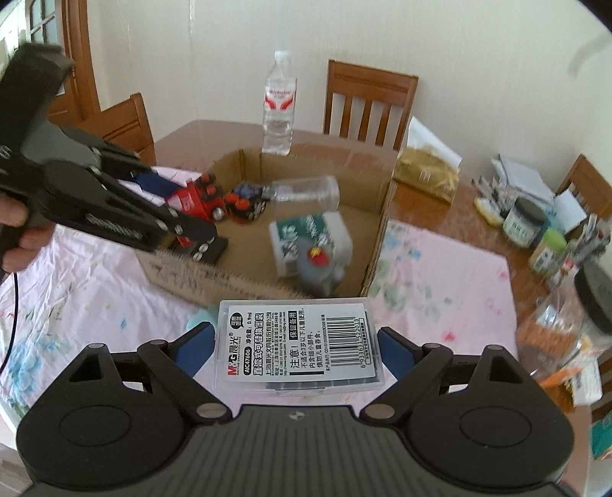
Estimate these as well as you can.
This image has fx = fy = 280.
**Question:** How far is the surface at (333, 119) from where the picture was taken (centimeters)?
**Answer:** 117.6 centimeters

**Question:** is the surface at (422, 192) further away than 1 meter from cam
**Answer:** nope

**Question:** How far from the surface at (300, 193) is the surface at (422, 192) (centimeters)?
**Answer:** 27.5 centimeters

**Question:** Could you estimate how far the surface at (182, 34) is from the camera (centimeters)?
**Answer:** 105.6 centimeters

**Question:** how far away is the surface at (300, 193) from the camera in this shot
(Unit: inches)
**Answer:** 14.9 inches

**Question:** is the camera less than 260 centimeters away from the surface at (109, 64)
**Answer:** yep

